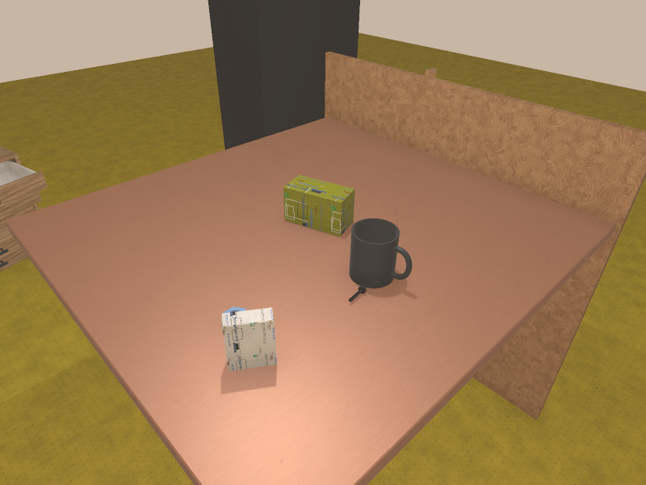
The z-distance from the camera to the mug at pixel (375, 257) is 77.8 cm.
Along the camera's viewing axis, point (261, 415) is 60.4 cm out.
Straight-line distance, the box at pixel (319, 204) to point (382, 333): 31.3 cm.
